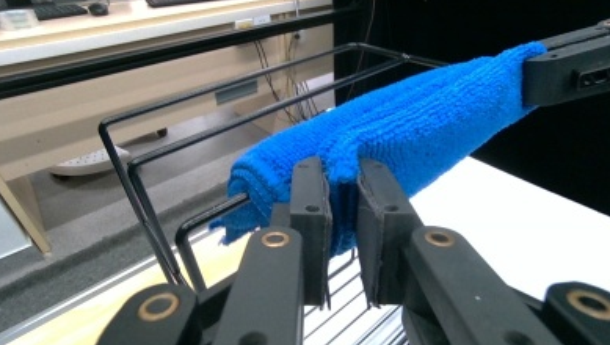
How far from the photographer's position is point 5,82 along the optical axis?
730mm

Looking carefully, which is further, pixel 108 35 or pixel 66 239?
pixel 66 239

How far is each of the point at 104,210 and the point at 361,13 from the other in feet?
4.414

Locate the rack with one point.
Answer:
(130, 182)

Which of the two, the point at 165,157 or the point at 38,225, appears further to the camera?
the point at 165,157

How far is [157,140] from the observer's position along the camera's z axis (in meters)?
1.911

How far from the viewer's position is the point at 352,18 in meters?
1.329

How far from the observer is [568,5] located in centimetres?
98.0

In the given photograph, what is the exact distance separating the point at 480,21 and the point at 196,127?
5.025 feet

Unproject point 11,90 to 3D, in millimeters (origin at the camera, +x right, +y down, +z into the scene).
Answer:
(-652, -183, 744)

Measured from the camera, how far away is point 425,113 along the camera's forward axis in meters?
0.128

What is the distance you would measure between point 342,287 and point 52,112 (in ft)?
3.875

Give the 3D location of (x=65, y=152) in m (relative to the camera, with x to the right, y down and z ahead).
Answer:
(-0.844, -0.069, 1.182)

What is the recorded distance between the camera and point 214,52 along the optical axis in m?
1.360

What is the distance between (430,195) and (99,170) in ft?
5.182

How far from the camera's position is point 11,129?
106.1 centimetres

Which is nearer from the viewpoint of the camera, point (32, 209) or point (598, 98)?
point (598, 98)

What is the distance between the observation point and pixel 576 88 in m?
0.152

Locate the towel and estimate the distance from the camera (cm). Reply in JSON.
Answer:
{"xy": [408, 126], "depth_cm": 11.9}
